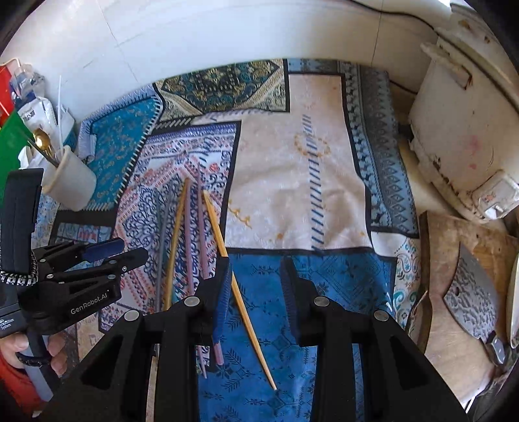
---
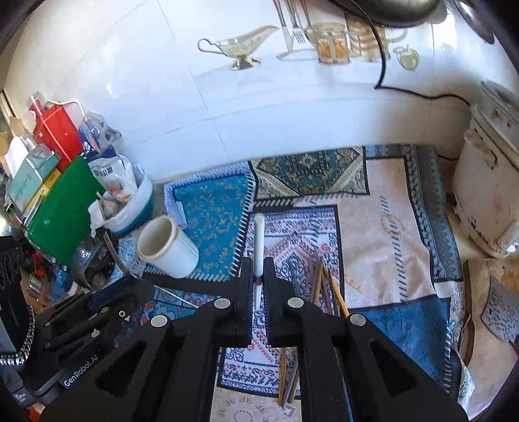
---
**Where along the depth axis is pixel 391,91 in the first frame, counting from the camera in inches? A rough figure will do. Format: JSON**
{"estimate_in": 9}

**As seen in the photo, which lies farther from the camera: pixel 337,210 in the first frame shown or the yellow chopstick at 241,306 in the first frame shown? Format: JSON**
{"estimate": "pixel 337,210 in the first frame shown"}

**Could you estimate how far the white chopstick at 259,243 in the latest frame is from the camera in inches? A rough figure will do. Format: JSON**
{"estimate_in": 4}

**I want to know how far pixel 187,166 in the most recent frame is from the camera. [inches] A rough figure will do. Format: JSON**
{"estimate_in": 18}

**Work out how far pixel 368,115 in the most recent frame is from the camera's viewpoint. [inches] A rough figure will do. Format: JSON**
{"estimate_in": 11}

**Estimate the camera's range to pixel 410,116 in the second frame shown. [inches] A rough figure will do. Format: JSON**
{"estimate_in": 10}

